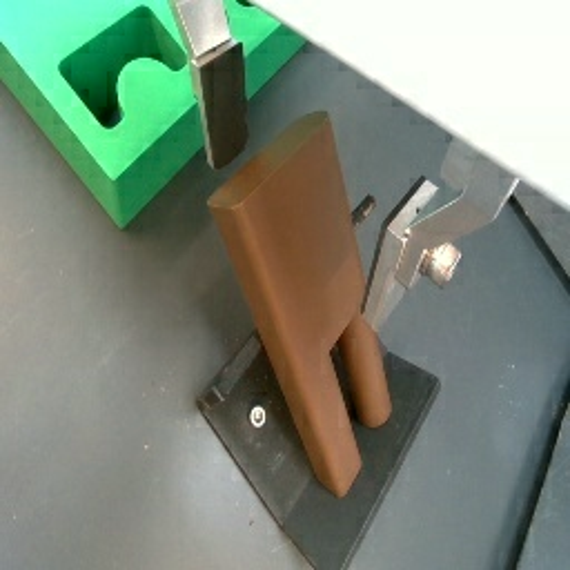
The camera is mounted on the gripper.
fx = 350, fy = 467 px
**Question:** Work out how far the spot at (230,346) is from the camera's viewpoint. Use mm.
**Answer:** 229 millimeters.

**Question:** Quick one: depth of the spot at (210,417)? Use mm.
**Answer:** 208 millimeters.

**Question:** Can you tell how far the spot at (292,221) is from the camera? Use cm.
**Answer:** 14.4 centimeters.

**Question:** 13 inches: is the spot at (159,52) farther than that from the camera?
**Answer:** Nope.

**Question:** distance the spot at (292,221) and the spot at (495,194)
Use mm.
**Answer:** 77 millimeters.

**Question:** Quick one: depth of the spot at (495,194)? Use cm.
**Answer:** 8.2 centimeters.

